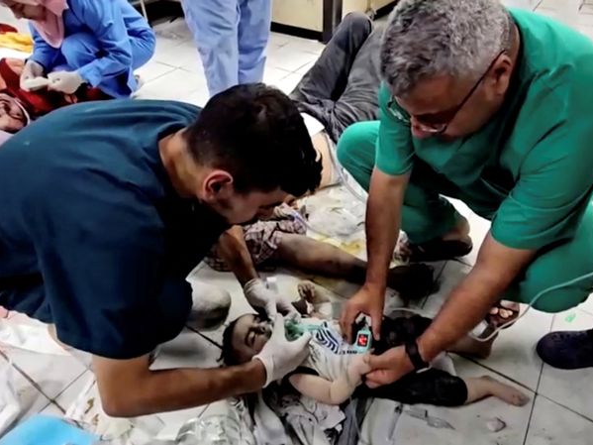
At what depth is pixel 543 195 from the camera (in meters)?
0.82

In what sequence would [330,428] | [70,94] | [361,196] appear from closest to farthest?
[330,428] < [361,196] < [70,94]

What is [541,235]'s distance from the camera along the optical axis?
0.85 m

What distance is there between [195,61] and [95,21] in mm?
852

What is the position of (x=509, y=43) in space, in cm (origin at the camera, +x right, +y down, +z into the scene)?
(34, -28, 74)

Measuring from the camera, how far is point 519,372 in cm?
118

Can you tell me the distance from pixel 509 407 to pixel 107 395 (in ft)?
2.92

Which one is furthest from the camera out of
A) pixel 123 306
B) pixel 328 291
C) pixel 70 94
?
pixel 70 94

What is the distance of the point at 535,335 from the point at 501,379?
19 cm

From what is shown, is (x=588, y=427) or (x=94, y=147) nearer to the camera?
(x=94, y=147)

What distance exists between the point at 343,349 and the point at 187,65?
211 centimetres

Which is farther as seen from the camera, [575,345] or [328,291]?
[328,291]

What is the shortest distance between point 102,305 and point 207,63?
1398mm

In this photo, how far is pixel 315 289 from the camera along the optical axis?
1.41m

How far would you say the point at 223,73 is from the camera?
189 centimetres

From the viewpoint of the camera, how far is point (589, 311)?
4.33 ft

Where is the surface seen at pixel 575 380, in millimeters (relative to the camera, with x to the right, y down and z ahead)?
(694, 391, 1161)

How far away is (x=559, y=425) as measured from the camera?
1078mm

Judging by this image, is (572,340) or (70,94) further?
(70,94)

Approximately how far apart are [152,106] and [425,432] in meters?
0.92

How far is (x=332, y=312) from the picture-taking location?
1.34m

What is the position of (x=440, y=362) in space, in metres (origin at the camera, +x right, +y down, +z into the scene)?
(0.35, 0.34, 1.15)

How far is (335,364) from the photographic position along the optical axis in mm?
1076
